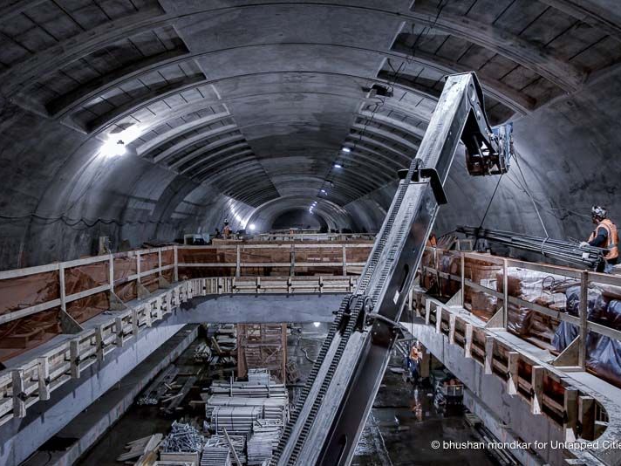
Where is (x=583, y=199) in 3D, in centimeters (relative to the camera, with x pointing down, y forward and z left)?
(-77, 1003, -623)

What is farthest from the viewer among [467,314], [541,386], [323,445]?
[467,314]

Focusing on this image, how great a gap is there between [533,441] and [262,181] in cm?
2425

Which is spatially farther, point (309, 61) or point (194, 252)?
point (194, 252)

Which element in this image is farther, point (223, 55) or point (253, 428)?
point (253, 428)

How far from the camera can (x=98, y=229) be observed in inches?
601

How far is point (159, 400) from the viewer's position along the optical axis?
1636cm

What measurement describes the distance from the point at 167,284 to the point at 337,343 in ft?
29.1

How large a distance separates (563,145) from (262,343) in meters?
12.2

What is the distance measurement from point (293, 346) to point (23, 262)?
15.0 m

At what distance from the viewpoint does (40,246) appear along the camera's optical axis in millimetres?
12126

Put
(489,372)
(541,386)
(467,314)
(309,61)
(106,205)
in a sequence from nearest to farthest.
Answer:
(541,386) < (489,372) < (467,314) < (309,61) < (106,205)

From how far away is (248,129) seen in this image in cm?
1587

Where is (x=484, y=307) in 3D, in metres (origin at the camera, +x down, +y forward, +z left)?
(1.36, 8.01, -3.18)

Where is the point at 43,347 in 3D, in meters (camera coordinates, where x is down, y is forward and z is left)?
(1.61, 6.04, 3.76)

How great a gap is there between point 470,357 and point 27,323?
6919 millimetres

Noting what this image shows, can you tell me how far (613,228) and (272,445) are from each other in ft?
32.7

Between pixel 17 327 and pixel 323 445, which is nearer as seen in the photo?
pixel 323 445

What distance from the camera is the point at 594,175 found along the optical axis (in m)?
9.26

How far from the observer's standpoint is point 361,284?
3.78 m

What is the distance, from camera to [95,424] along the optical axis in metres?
13.2

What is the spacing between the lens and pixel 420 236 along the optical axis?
14.1 ft

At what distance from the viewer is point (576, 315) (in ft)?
17.7
